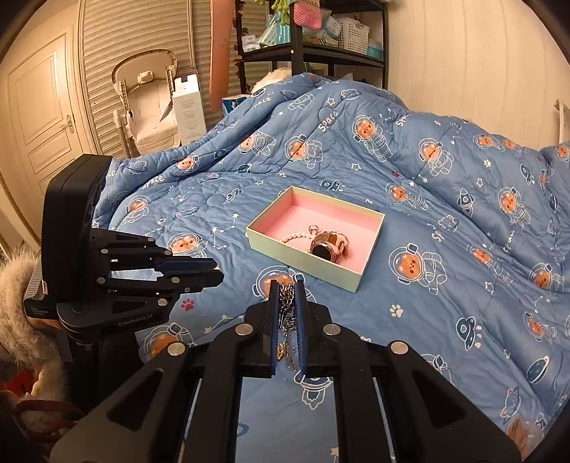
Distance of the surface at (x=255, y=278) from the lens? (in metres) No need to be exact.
Depth: 0.34 m.

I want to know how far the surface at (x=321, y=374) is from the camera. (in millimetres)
Approximately 67 mm.

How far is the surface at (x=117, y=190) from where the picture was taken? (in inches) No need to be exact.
That's 19 in.

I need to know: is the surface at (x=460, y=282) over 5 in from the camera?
yes

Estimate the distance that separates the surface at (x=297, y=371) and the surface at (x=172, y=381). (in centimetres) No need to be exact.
The distance is about 22 cm.

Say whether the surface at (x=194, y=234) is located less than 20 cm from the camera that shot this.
no

